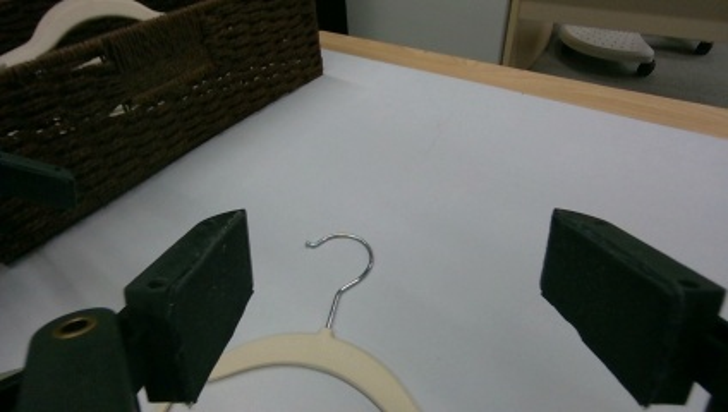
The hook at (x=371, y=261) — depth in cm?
The camera is 25.8cm from the hook at (x=371, y=261).
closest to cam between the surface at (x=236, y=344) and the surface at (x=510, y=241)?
The surface at (x=236, y=344) is closer.
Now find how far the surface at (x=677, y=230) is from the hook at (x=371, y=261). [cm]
It's about 21.0cm.
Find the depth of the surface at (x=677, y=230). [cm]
The surface at (x=677, y=230) sits about 25.3cm away.
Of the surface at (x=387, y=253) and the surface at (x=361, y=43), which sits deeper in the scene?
I think the surface at (x=361, y=43).
